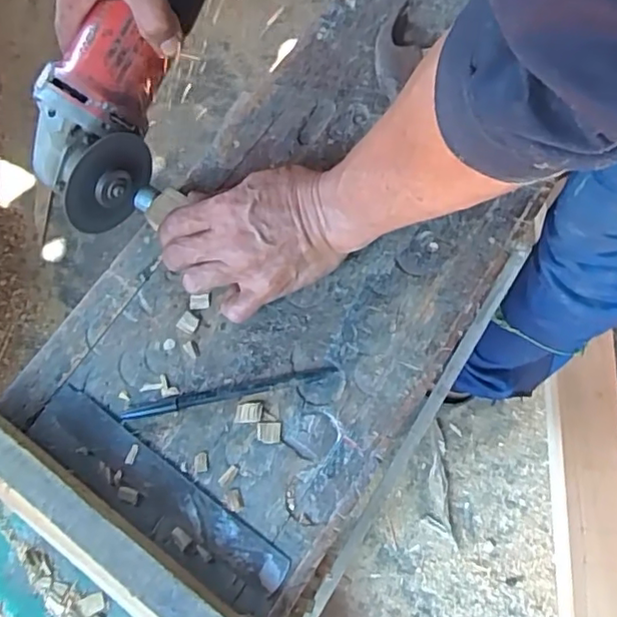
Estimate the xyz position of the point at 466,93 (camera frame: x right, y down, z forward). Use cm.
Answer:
(5.9, -8.1, 22.0)

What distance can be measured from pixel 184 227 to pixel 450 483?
607 mm

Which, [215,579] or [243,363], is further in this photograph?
[243,363]

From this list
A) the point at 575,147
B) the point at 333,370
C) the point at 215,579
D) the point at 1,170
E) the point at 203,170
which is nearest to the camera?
the point at 575,147

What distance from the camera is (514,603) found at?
80.0 cm

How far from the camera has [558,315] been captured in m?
0.538

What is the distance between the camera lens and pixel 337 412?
0.421 m

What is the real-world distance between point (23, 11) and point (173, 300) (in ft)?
3.276

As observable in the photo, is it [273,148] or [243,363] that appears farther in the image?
[273,148]

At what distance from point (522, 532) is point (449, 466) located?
0.132 meters

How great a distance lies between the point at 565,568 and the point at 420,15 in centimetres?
72.1

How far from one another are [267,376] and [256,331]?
36 millimetres

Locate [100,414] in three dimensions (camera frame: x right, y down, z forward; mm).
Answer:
(-153, 78, 431)

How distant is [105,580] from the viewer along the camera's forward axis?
36.7 cm

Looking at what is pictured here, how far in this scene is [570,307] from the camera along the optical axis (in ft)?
1.717

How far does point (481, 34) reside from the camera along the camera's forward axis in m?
0.206

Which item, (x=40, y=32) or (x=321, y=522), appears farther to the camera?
(x=40, y=32)

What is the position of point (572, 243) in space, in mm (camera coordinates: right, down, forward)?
(207, -51, 461)

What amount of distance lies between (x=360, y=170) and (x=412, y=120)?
0.069 metres

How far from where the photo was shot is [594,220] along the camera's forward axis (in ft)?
1.422

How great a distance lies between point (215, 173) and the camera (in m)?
0.488

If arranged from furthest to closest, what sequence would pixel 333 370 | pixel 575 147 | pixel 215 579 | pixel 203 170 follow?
1. pixel 203 170
2. pixel 333 370
3. pixel 215 579
4. pixel 575 147

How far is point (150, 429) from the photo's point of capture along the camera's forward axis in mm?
425
